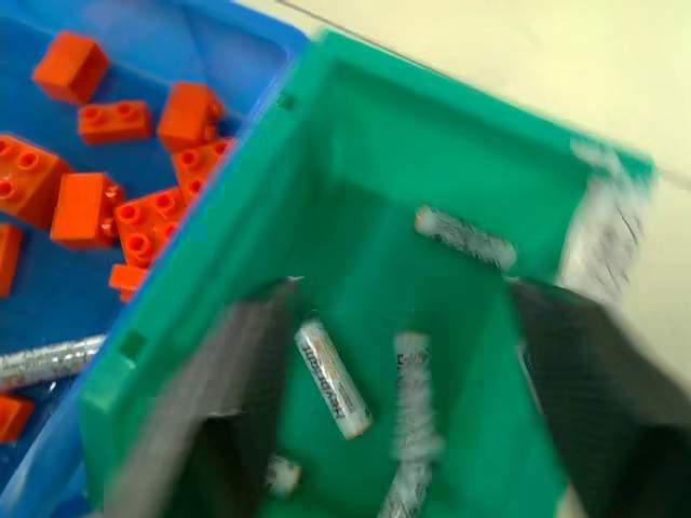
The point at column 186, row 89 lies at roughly 21.0 cm from the camera.
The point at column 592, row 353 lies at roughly 6.8 cm from the camera.
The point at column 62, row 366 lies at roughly 17.1 cm from the camera.
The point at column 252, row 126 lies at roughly 13.9 cm from the camera.
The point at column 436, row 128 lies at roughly 15.5 cm from the camera.
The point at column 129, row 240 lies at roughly 18.5 cm from the camera.
